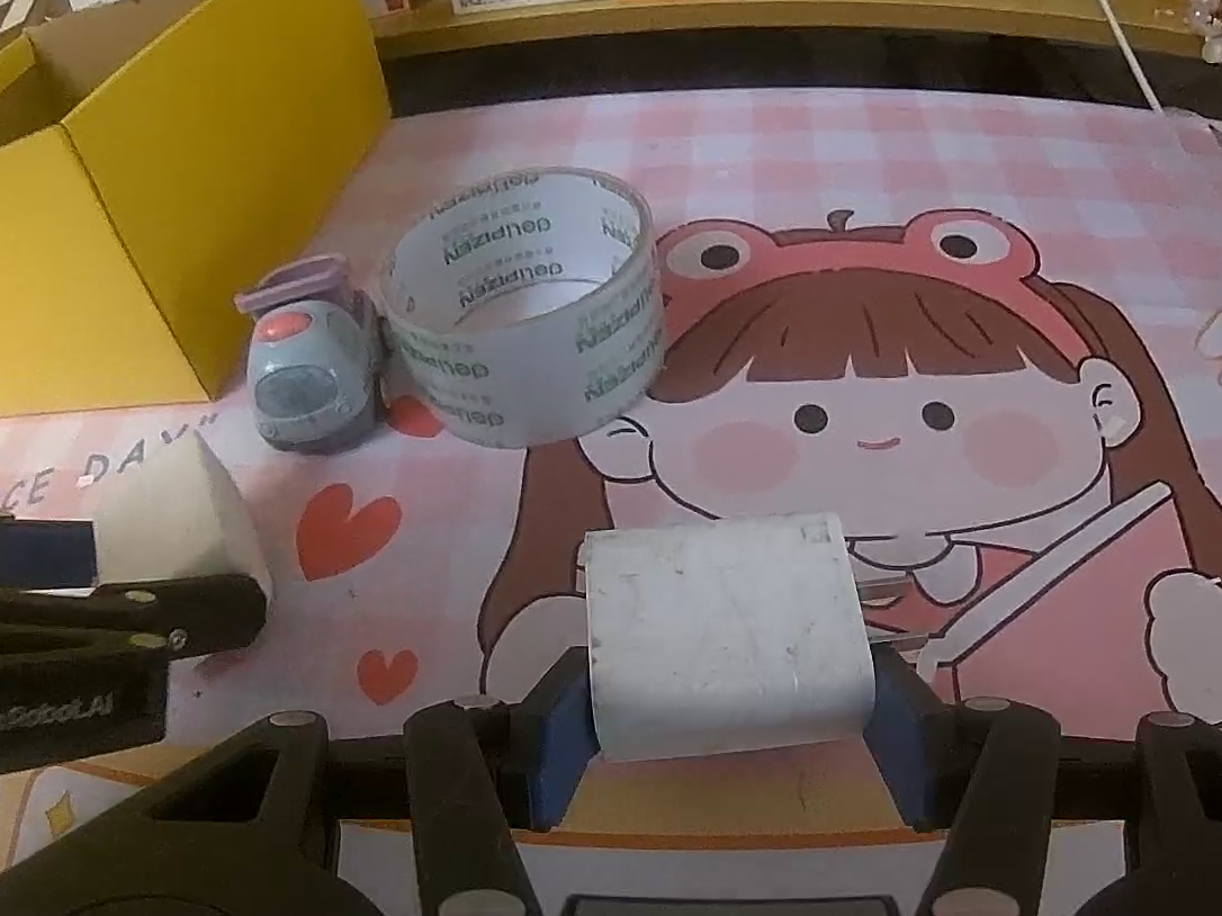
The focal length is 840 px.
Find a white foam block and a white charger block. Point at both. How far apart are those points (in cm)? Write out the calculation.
White foam block: at (170, 517), depth ~ 18.0 cm
White charger block: at (727, 639), depth ~ 13.4 cm
Difference across the image ~ 14.3 cm
Depth difference = 18.0 - 13.4 = 4.6 cm
Distance = sqrt(difference across the image**2 + depth difference**2) = sqrt(14.3**2 + 4.6**2) = 15.0 cm
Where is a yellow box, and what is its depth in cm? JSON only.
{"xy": [57, 238], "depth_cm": 19.7}
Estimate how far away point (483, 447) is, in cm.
23.9
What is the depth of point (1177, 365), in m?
0.248
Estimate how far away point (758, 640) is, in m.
0.133
